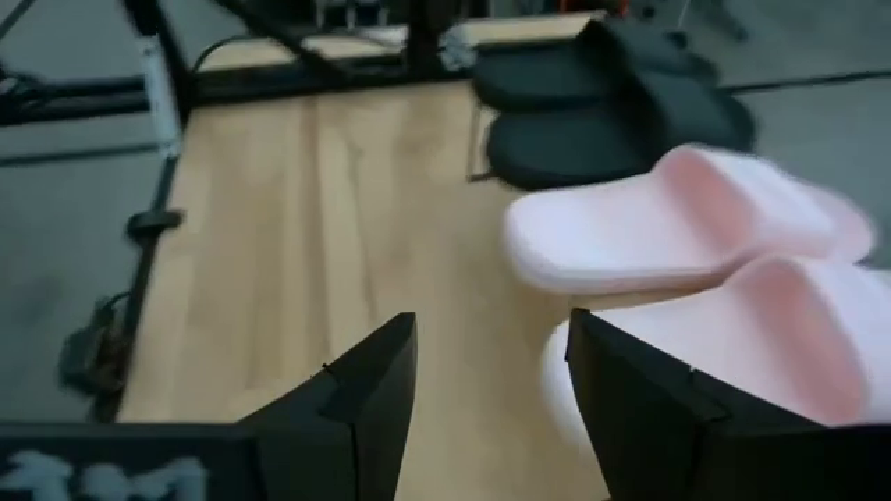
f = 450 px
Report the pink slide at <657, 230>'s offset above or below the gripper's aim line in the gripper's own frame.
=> down 0.033 metres
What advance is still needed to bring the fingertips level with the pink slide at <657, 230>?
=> 0.182 metres
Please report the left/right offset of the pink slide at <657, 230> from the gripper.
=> right 0.126 metres
